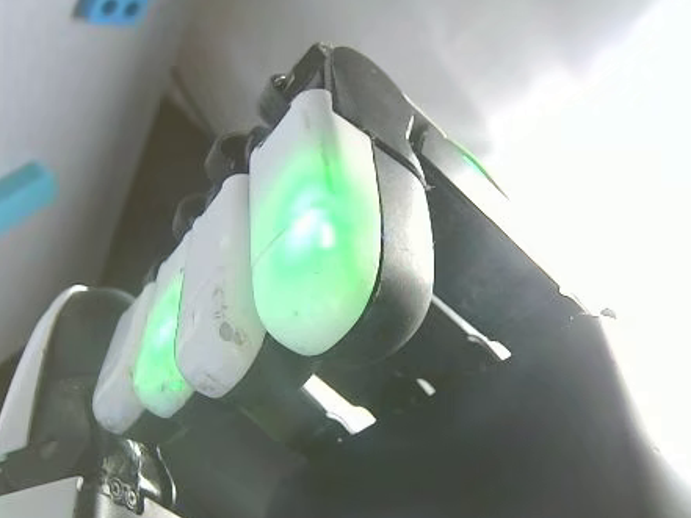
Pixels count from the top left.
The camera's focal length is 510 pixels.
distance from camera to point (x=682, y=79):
38.9 cm
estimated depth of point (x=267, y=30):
47.0 cm
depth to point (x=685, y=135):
41.0 cm
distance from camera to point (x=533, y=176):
46.3 cm
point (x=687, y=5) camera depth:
36.4 cm
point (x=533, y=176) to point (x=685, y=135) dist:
12.3 cm
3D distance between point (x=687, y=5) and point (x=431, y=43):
18.5 cm
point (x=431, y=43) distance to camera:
42.6 cm
